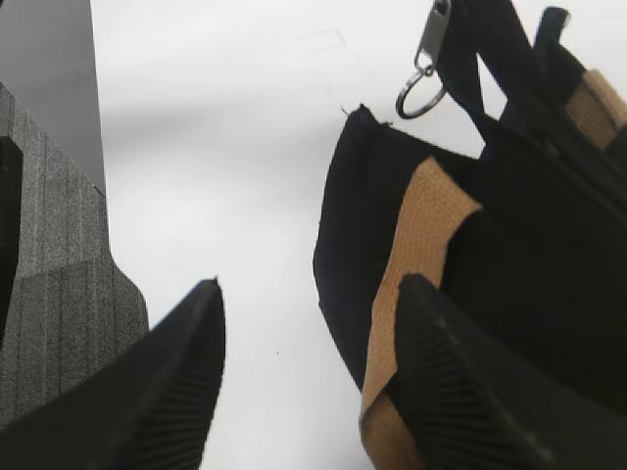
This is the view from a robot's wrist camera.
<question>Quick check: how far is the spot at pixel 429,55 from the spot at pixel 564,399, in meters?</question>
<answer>0.128 meters</answer>
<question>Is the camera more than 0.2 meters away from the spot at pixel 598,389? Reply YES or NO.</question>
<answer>NO</answer>
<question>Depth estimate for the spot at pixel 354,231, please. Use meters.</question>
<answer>0.226 meters</answer>
